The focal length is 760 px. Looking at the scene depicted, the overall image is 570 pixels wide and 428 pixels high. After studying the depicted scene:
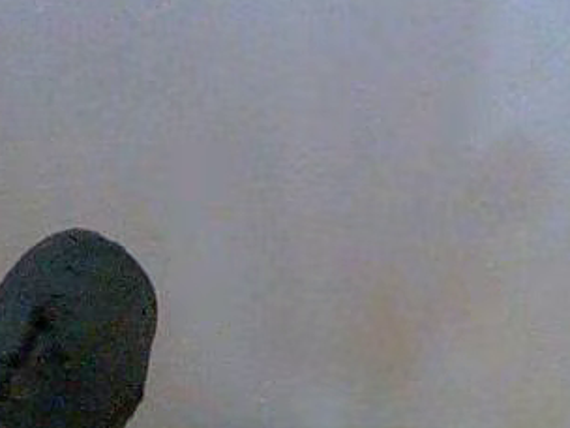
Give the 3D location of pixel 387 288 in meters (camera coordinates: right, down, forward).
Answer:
(0.048, 0.035, 0.351)

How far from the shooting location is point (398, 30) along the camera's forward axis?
0.802 feet

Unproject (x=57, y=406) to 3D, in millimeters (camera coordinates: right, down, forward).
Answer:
(-21, 18, 73)

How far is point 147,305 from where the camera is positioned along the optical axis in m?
0.100

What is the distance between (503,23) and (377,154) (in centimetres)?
7.5

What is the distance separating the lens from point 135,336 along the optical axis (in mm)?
93

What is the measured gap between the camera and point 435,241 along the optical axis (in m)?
0.317

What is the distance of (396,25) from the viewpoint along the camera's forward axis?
0.244 m

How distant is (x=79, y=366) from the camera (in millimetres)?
77

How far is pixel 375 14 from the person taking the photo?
9.56 inches

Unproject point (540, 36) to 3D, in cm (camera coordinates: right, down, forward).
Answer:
(8.0, -5.5, 23.2)

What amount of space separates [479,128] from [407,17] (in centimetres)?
5.1

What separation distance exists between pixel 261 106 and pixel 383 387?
0.207 metres

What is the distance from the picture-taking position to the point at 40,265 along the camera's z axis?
8.8cm

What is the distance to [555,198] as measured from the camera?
28.0 centimetres
